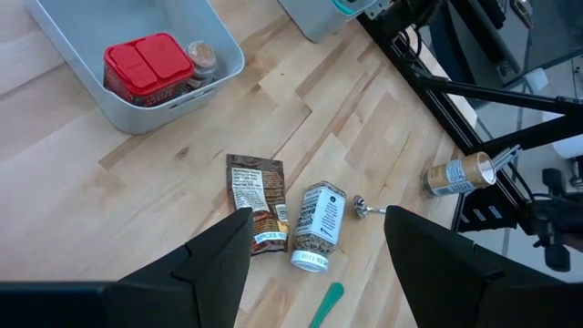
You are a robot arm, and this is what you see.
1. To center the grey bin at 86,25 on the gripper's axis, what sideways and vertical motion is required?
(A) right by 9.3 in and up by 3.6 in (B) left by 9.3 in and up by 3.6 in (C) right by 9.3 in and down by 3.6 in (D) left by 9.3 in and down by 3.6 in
(B) left by 9.3 in and up by 3.6 in
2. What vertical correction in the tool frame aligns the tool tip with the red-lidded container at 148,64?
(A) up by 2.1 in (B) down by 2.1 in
(A) up by 2.1 in
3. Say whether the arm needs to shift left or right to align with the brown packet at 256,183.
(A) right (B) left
(B) left
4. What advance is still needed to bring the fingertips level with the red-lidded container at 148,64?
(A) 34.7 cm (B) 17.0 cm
(B) 17.0 cm
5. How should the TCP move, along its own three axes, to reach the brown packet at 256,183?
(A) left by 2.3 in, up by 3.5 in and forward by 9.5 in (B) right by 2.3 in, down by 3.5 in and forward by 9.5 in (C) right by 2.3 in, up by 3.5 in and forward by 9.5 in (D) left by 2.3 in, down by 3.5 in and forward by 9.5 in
(D) left by 2.3 in, down by 3.5 in and forward by 9.5 in
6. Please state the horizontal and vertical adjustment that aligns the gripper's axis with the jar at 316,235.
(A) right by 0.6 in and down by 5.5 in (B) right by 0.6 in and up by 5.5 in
(A) right by 0.6 in and down by 5.5 in
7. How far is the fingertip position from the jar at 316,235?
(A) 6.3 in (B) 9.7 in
(B) 9.7 in
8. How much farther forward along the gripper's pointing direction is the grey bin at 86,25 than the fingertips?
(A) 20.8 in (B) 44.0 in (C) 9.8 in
(C) 9.8 in
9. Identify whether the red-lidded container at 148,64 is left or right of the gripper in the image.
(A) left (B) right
(A) left
